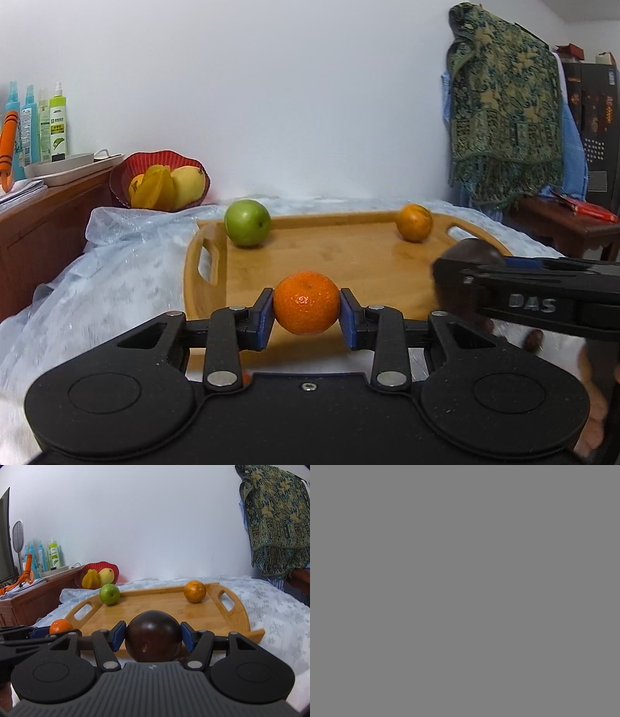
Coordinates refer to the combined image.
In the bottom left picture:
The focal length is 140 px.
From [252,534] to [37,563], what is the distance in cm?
110.2

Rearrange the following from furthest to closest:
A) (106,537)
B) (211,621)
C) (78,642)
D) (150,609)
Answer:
(106,537)
(150,609)
(211,621)
(78,642)

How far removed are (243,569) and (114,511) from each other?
0.774 meters

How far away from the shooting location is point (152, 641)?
0.361 feet

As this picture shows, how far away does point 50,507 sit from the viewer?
2.323ft

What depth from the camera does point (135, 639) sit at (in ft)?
0.374

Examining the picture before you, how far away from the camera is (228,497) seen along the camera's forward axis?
0.571m

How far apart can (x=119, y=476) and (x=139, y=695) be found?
89.6 cm

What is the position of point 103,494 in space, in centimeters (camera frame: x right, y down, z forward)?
(-28.3, -53.3, 65.7)

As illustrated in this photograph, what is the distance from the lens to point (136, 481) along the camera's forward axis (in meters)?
0.615

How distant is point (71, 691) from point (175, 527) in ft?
2.411

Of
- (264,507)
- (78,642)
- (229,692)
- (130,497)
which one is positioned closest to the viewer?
(229,692)

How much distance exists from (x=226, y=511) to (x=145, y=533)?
44.4 centimetres

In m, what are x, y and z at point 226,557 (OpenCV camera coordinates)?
(0.383, -0.162, 0.676)

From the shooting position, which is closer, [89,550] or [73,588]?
[73,588]

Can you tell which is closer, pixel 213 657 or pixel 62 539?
pixel 213 657

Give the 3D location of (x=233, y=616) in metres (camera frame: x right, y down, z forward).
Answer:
(0.143, 0.048, 0.226)

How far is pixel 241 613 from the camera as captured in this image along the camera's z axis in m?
0.211

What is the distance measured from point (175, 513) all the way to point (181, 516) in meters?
0.034

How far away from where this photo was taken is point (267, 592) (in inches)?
13.45

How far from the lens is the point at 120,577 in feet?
2.610

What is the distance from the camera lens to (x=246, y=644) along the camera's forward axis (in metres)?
0.071

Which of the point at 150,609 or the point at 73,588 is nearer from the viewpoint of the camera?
the point at 150,609
